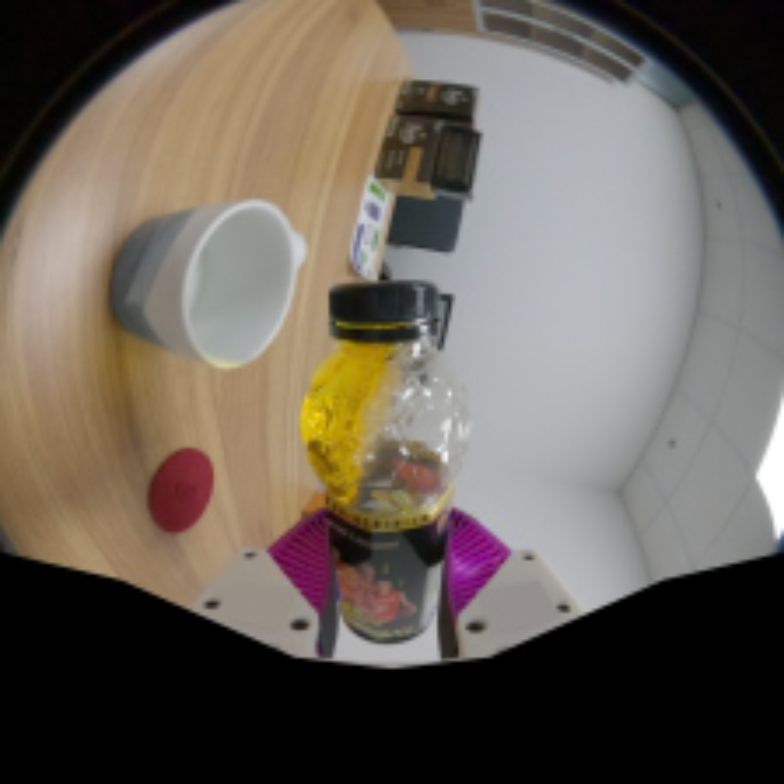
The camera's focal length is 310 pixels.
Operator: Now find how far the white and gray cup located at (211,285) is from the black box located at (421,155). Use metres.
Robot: Approximately 0.426 m.
